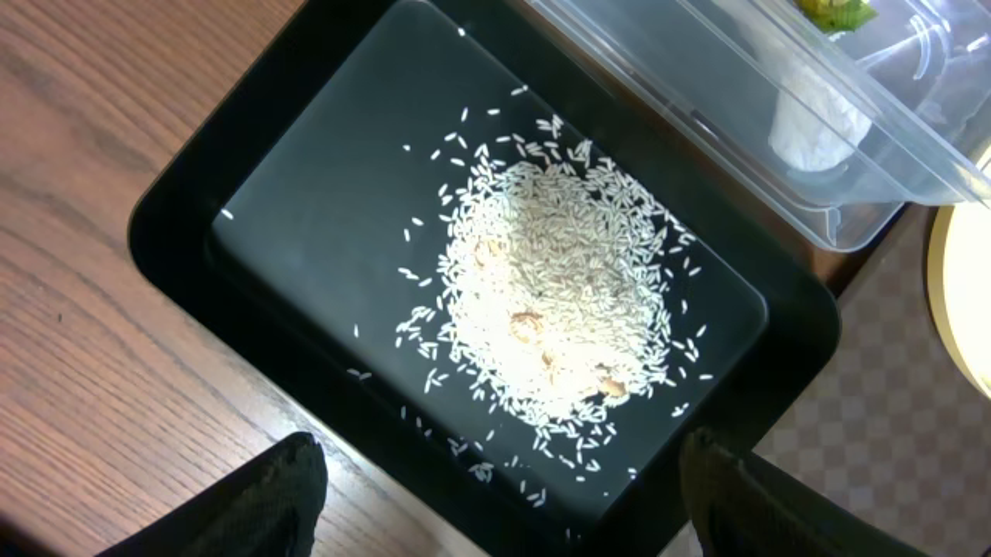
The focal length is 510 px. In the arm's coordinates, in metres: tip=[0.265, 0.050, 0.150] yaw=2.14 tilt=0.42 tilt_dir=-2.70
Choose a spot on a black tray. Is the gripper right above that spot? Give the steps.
Black tray: pixel (301, 180)
Spot straight below the gripper: (478, 335)
Offset right in the picture: about -0.087 m
Offset up in the picture: about 0.076 m
Picture right, in the arm's axes = (cos(yaw), sin(yaw)) = (cos(2.14), sin(2.14)) = (-0.539, 0.842)
Picture up, in the arm's axes = (-sin(yaw), cos(yaw)) = (-0.842, -0.539)
Move = offset right * picture right + offset up * picture up = -0.087 * (-0.539, 0.842) + 0.076 * (-0.842, -0.539) = (-0.017, -0.114) m
Goal = tip + move = (0.265, 0.050) + (-0.017, -0.114) = (0.248, -0.064) m
Length of the move = sqrt((-0.017)^2 + (-0.114)^2) = 0.115 m
Lined up (within 0.02 m)? 0.115 >= 0.02, so no
